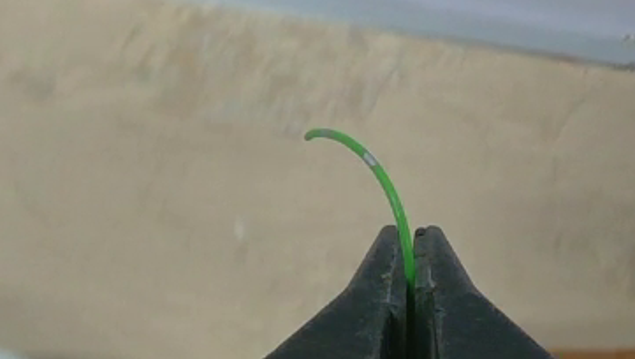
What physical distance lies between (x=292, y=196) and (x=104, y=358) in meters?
0.13

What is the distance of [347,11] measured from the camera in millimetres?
494

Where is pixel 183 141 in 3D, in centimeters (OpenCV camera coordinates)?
(-7.2, -2.1, 43.5)

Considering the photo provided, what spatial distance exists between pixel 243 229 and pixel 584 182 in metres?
0.22

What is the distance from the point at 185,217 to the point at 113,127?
2.54 inches

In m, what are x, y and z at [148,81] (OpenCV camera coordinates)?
(-0.093, -0.055, 0.446)

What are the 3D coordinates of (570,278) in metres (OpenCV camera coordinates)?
(0.152, 0.060, 0.444)

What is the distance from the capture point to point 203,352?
390mm

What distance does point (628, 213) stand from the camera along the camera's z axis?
47.0cm

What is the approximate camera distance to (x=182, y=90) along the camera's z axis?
44.7cm

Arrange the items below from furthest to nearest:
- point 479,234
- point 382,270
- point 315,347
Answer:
point 479,234, point 382,270, point 315,347

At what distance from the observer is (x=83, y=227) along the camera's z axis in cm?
40.5

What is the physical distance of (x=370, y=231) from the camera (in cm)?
43.3

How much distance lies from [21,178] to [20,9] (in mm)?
104

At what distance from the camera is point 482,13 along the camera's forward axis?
0.52 metres

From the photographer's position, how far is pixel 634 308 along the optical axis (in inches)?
17.44

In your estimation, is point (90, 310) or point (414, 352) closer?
point (414, 352)

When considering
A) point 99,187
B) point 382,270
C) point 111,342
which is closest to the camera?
point 382,270

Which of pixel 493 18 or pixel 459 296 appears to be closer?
pixel 459 296

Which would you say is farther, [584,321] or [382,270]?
[584,321]

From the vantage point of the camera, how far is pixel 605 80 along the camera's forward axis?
20.15 inches

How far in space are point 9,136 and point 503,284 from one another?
27.9 centimetres

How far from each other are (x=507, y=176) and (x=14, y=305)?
0.28 meters
